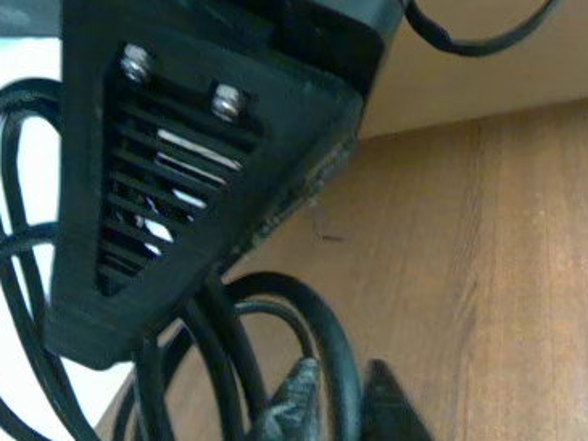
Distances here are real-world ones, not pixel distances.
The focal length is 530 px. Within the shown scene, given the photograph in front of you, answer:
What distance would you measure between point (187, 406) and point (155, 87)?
1.786ft

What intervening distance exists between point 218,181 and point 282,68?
28 millimetres

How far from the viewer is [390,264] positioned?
63.8 cm

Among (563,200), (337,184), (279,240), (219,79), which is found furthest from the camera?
(337,184)

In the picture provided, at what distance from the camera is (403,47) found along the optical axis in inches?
31.46

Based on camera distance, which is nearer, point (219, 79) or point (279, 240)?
point (219, 79)

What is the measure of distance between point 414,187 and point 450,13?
10.35 inches

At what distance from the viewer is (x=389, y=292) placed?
60.4 centimetres

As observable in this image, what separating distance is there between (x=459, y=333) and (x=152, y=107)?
1.545 ft

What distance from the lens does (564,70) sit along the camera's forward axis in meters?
0.731

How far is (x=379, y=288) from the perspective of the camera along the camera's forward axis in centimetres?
61.3

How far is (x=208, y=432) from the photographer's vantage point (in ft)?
1.817

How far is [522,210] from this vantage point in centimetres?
61.6

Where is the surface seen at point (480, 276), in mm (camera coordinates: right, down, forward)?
(207, 62, 563)

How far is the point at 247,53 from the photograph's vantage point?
100mm

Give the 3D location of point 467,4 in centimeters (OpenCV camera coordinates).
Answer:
(25.1, -31.3, 72.1)

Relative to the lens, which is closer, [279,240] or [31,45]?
[31,45]

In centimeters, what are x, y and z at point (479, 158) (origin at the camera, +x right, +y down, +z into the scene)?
(27.2, -9.1, 74.0)

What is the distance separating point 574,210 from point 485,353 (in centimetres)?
22.1

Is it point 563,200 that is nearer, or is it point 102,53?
point 102,53

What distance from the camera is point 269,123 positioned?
105 mm

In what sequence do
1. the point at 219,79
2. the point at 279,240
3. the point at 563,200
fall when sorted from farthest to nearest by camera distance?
1. the point at 279,240
2. the point at 563,200
3. the point at 219,79

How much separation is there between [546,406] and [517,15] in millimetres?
543
